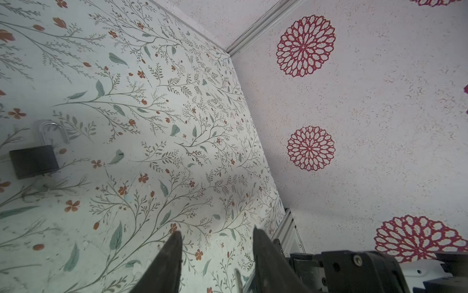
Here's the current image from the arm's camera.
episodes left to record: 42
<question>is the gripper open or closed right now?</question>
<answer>it looks open</answer>
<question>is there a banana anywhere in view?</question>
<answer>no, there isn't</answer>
<question>What is the distance between the camera and the black padlock @ column 35, row 157? Roughly is fine. Tell me briefly.</question>
<answer>Depth: 0.18 m.</answer>
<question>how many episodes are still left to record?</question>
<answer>there are 42 episodes left to record.</answer>
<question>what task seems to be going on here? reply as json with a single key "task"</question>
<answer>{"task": "probably reaching to pick up the padlock from the table"}</answer>
